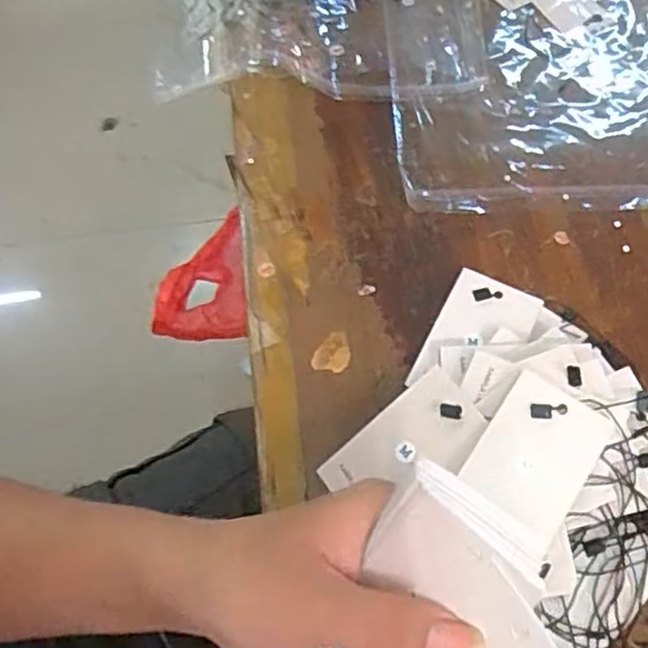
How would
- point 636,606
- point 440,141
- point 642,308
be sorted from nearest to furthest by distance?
point 636,606, point 642,308, point 440,141

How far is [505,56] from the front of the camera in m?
0.484

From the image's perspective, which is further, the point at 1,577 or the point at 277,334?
the point at 277,334

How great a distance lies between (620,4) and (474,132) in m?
0.191

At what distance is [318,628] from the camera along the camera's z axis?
9.76 inches

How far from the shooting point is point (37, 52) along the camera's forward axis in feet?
5.662

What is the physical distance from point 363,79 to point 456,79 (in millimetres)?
67

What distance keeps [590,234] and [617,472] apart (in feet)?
0.555

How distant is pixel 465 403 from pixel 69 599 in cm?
19.1

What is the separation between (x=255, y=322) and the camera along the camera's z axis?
0.401 meters

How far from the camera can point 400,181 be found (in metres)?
0.441

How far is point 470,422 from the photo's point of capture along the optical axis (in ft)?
1.097

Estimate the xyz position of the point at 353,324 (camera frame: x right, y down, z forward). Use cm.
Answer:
(1.9, -0.1, 39.5)

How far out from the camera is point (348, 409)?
1.197 feet

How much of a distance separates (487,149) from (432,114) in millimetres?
49

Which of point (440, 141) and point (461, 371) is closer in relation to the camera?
point (461, 371)

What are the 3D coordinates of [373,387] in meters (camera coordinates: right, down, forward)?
(0.029, 0.033, 0.372)

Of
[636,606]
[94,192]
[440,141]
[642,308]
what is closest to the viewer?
[636,606]

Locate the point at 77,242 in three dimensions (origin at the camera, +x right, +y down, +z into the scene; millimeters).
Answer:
(-433, -155, 1309)

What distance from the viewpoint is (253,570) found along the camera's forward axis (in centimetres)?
26.6

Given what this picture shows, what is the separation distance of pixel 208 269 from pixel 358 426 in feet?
1.467

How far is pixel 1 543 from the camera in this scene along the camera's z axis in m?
0.334

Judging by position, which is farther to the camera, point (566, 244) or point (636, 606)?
point (566, 244)
